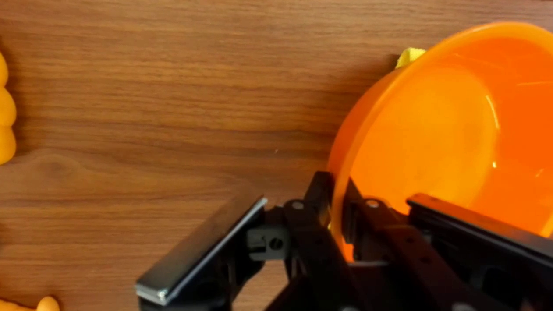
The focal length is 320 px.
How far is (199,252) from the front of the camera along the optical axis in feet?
0.317

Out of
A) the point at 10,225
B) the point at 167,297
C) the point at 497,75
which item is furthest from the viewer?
the point at 10,225

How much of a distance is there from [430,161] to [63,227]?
0.254m

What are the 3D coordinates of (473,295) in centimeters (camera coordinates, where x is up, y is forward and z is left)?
(-3.2, 7.4, -4.6)

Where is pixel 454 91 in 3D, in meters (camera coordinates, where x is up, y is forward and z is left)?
(0.040, 0.201, -0.111)

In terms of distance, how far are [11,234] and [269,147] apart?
0.183m

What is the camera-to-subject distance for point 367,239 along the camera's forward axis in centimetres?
11.7

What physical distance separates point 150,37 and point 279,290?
0.158 meters

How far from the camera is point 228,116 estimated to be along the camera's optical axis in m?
0.207

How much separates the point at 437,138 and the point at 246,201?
150 millimetres

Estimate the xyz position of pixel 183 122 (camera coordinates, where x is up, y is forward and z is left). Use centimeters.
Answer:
(2.1, 20.6, 6.0)

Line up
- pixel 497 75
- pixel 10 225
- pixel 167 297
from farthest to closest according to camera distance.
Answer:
pixel 10 225 > pixel 497 75 > pixel 167 297

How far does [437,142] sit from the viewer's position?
0.214 m

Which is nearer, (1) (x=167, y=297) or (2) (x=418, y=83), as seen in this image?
(1) (x=167, y=297)

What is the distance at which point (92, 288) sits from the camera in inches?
9.25

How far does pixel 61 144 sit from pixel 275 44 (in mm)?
148

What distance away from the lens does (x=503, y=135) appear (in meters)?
0.213

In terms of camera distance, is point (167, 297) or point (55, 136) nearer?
point (167, 297)

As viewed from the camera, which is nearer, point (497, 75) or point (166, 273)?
point (166, 273)

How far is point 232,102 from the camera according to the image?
0.205 m

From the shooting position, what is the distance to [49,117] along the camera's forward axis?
197 millimetres

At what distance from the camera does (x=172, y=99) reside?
0.201 meters

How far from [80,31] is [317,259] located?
0.186 meters
